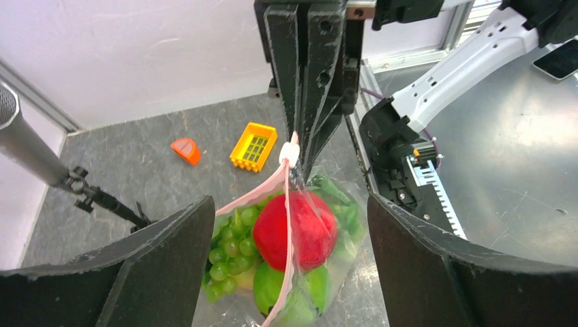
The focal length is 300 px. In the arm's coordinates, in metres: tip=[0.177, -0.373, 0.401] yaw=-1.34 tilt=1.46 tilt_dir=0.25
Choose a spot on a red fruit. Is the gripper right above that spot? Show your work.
Red fruit: pixel (313, 226)
Spot straight below the gripper: (313, 260)
Error right in the image ≈ 0.004 m
Error up in the image ≈ 0.022 m
Image right, in the arm's axes = (cos(yaw), sin(yaw)) = (cos(-1.34), sin(-1.34)) = (0.229, -0.973)
Image up, in the arm's axes = (-sin(yaw), cos(yaw)) = (0.973, 0.229)
Move = error right × image right + error up × image up = 0.004 × (0.229, -0.973) + 0.022 × (0.973, 0.229) = (0.022, 0.001) m
Goal = tip + move = (0.177, -0.373) + (0.022, 0.001) = (0.199, -0.372) m
Length of the move = √(0.022² + 0.001²) = 0.022 m
Lined up (within 0.02 m)? 0.022 ≥ 0.02, so no
